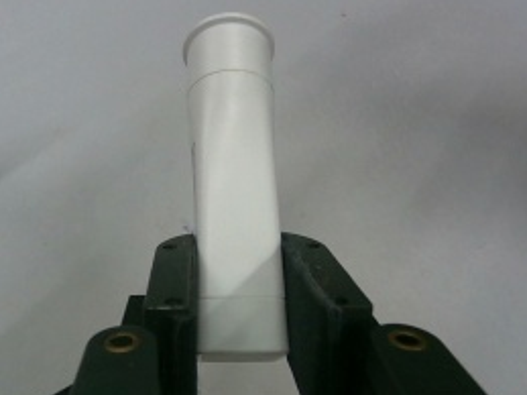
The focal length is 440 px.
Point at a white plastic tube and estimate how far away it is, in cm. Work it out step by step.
Pixel: (228, 41)
Opposite edges: (196, 189), (275, 185)
Apparent size = √((275 − 196)² + (189 − 185)²) = 79 px
Physical size ≈ 1.7 cm
Depth = focal length × physical size / apparent size = 440 × 1.7 / 79 = 9.5 cm
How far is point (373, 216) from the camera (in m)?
0.206
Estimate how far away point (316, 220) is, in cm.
19.9
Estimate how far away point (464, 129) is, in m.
0.250
